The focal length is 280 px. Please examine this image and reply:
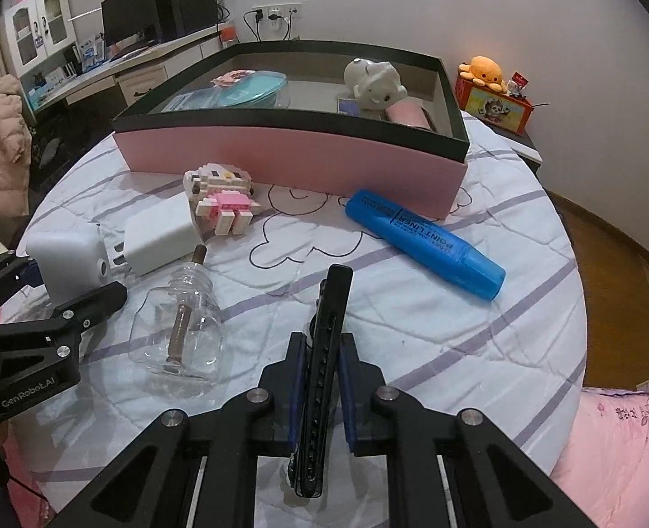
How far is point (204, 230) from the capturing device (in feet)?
0.524

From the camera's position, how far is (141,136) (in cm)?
17.6

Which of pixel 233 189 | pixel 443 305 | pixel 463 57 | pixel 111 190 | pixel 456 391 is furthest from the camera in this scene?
pixel 463 57

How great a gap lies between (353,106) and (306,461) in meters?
0.258

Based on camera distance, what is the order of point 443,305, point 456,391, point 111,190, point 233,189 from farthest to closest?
point 111,190 > point 233,189 > point 443,305 > point 456,391

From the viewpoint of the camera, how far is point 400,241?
0.499ft

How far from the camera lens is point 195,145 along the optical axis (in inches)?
6.90

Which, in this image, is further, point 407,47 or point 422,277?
point 407,47

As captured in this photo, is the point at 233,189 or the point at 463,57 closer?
the point at 233,189

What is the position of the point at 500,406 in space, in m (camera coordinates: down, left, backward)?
(0.069, -0.086, -0.103)

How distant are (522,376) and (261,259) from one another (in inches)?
6.25

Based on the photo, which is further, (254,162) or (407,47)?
(407,47)

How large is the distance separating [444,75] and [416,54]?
0.074m

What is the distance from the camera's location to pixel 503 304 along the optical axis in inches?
5.31

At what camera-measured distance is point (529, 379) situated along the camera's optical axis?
109 mm

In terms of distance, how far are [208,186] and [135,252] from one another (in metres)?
0.060

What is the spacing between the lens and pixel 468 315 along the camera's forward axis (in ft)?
0.434

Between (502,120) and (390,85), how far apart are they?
1042mm

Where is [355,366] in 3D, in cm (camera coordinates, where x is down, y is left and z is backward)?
(3.5, -1.1, -9.0)

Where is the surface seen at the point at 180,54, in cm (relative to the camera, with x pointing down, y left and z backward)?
(-85.7, 57.2, -77.8)

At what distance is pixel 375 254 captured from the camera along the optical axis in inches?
6.12

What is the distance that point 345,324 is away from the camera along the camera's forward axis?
131 millimetres

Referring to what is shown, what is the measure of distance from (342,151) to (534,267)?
0.482 ft
